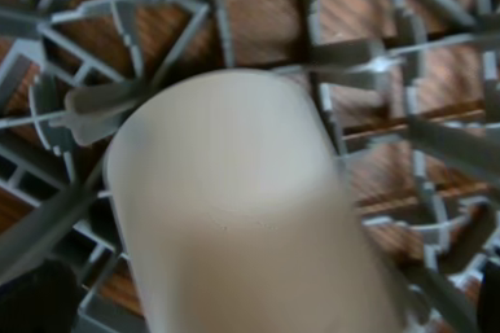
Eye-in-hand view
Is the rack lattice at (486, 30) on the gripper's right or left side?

For the rack lattice at (486, 30), it's right.

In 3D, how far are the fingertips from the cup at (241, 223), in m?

0.016 m away.

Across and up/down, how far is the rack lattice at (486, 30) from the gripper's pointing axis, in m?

The gripper should go 0.084 m to the right and 0.035 m up.

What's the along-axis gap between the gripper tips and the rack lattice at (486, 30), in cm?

10.1 cm.

